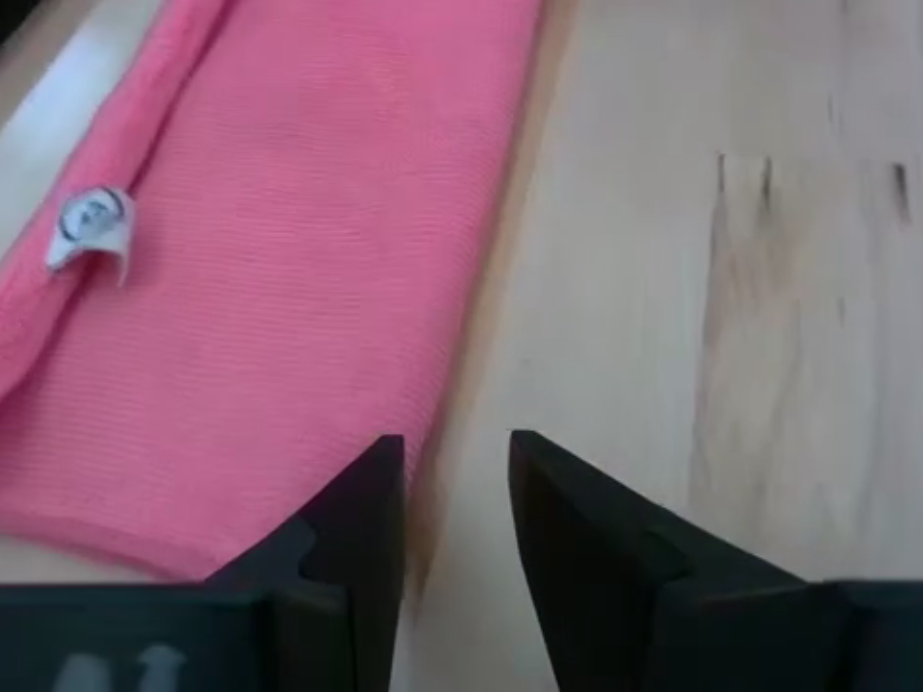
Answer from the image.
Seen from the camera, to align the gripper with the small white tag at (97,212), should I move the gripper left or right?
left
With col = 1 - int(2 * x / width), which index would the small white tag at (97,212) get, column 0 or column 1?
column 1
